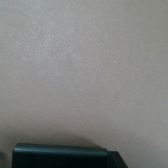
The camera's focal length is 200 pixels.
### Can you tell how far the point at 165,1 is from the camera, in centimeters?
17.3 cm

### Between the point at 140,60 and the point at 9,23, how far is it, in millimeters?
112 mm

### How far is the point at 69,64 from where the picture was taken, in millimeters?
164 mm

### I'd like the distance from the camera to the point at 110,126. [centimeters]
16.4 cm

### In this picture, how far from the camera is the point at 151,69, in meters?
0.169 m

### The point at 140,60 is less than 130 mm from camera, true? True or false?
false

